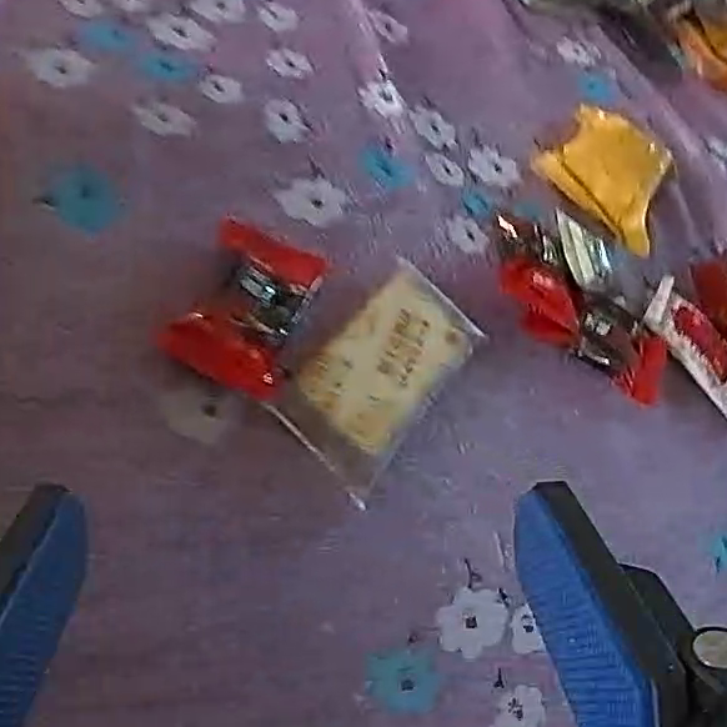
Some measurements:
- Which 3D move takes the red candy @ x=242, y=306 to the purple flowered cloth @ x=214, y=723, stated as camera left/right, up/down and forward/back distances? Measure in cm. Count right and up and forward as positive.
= [-0.5, -10.5, -5.8]
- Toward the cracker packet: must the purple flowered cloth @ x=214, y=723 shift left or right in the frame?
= right
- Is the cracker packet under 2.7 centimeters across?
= No.
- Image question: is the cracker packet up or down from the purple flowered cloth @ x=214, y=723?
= up
